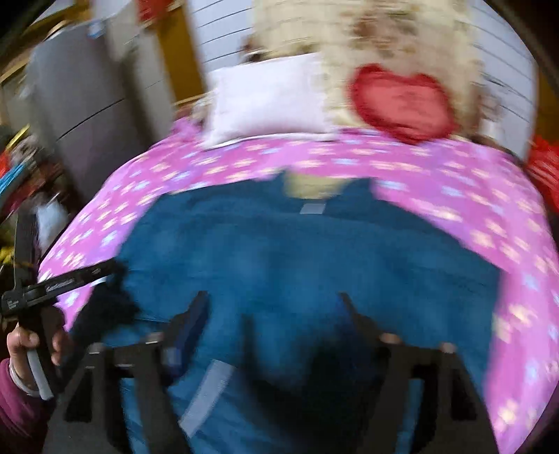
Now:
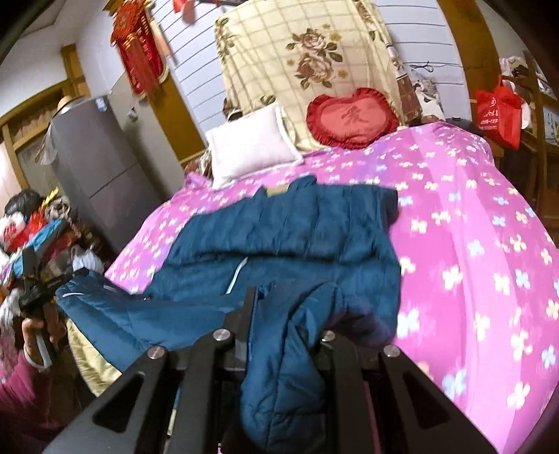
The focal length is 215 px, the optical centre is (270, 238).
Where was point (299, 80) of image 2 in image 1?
[351, 38]
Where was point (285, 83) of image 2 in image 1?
[333, 35]
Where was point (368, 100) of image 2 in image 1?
[430, 91]
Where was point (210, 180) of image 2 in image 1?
[204, 133]
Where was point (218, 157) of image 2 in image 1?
[224, 105]
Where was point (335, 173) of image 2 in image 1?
[392, 176]
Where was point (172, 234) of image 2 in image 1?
[136, 206]
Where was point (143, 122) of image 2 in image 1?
[143, 54]
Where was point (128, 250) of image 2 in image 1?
[83, 216]
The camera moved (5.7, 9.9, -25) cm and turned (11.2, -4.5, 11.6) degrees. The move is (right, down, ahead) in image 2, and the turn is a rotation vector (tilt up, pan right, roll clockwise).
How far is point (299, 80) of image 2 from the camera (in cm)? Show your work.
Same point in image 1: (351, 38)
Lens distortion: too large to triangulate
Depth by eye ~ 85.7 cm
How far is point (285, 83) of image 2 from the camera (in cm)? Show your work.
Same point in image 1: (333, 35)
Lens distortion: too large to triangulate
Depth by eye ~ 87.6 cm
